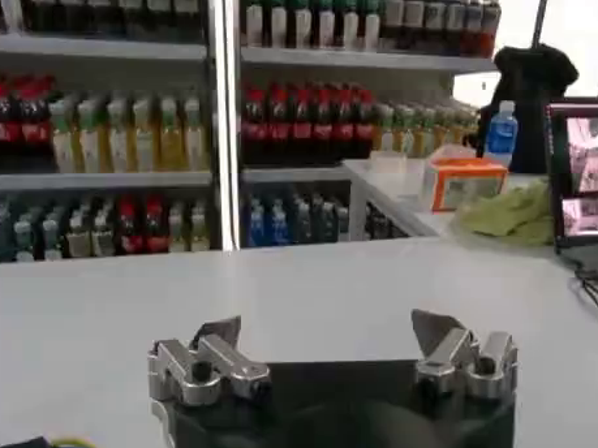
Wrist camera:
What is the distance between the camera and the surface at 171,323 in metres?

In camera coordinates, the surface at 171,323 has a depth of 0.46 m.

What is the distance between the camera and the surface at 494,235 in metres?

In camera coordinates, the surface at 494,235 has a depth of 0.73 m.

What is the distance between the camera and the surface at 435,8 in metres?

In camera coordinates, the surface at 435,8 has a depth of 1.36 m.

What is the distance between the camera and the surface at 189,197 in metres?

In camera coordinates, the surface at 189,197 has a depth of 1.56 m.

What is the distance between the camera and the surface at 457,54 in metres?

In camera coordinates, the surface at 457,54 has a depth of 1.44 m.

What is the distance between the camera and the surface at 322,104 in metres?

In camera coordinates, the surface at 322,104 has a depth of 1.38 m.

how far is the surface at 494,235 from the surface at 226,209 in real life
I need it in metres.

Measured point to point, the surface at 226,209 and the surface at 494,235 are 0.79 m apart.

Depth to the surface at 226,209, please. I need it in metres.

The camera is separated from the surface at 226,209 by 1.29 m.

